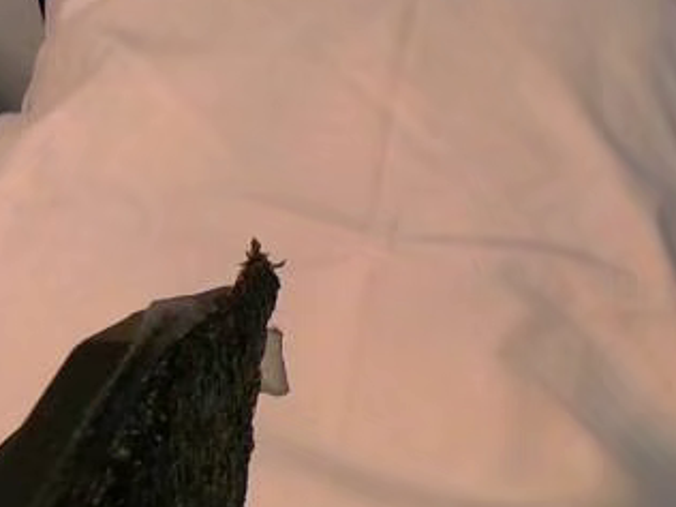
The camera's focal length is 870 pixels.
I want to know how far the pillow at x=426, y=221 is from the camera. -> around 27.5 cm
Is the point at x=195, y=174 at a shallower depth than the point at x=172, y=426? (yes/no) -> no
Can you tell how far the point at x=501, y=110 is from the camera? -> around 29.8 cm
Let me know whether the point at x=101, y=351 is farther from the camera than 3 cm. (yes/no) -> yes
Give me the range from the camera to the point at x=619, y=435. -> around 25.6 cm
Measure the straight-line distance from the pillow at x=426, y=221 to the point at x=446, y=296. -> around 2.7 cm
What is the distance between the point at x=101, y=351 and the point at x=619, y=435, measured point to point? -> around 21.2 cm
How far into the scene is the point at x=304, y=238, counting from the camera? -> around 27.5 cm
